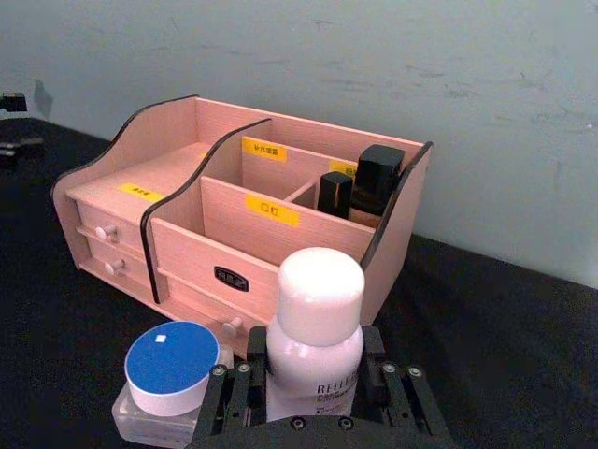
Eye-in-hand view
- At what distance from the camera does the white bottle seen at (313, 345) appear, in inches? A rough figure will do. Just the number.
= 5
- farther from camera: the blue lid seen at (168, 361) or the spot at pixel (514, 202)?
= spot at pixel (514, 202)
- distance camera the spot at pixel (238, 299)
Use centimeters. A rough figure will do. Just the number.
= 27
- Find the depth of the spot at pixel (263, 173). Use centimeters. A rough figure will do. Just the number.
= 36
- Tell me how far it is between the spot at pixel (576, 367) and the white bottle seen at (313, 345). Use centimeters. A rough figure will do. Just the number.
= 27
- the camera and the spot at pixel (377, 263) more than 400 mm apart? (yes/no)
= No.
